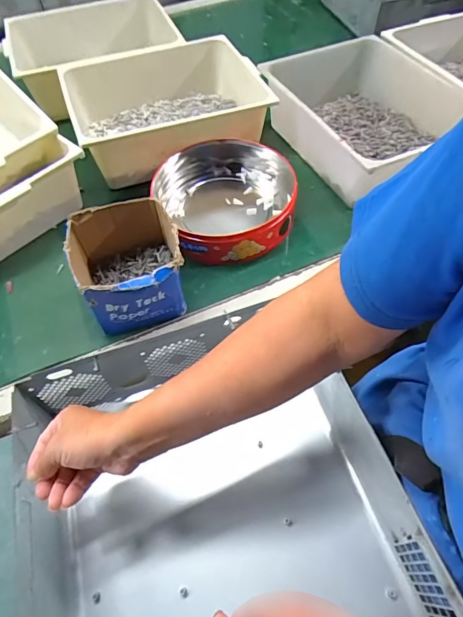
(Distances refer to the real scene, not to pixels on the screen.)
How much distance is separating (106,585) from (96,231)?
0.439 m

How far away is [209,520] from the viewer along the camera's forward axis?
16.72 inches

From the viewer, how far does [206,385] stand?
0.314 metres

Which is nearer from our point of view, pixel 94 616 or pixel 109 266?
pixel 94 616

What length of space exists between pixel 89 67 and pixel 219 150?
0.330 meters

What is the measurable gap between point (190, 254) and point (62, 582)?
45.1 centimetres

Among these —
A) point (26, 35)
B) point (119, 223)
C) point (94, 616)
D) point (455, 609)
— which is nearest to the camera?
point (455, 609)

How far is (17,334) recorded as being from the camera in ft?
1.905

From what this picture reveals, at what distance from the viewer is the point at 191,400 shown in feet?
1.036

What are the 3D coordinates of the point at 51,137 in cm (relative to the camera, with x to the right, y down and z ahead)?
(-30.0, -28.5, 65.9)

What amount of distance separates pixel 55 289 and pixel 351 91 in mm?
746

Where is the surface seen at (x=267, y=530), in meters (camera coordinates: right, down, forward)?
(0.038, 0.234, 0.418)

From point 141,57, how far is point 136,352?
685mm

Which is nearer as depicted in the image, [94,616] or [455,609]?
[455,609]

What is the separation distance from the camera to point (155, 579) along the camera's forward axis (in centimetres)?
39.8

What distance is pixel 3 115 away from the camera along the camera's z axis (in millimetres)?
724

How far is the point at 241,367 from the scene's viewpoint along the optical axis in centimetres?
31.1

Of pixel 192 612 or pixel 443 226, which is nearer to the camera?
pixel 443 226

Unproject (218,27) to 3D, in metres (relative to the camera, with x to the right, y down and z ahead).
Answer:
(-0.043, -0.897, 1.264)

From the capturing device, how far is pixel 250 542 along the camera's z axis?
1.356 ft

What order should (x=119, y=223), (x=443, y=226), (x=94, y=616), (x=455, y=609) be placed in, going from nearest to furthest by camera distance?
1. (x=443, y=226)
2. (x=455, y=609)
3. (x=94, y=616)
4. (x=119, y=223)

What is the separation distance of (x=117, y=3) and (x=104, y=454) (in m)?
1.101

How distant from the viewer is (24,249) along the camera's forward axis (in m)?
0.669
